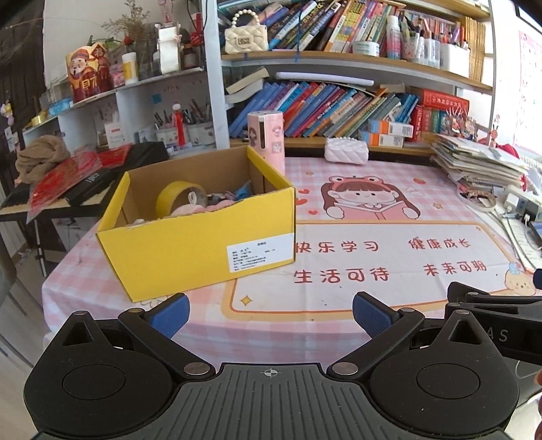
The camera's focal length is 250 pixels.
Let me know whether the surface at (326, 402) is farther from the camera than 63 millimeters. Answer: nope
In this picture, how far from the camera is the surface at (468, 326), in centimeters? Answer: 6.8 centimeters
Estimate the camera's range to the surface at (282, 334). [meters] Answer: 0.270 meters
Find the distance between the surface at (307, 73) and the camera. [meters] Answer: 0.651 meters
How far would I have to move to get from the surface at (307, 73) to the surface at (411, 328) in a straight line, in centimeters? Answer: 77.7 centimeters
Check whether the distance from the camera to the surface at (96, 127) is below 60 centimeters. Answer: nope
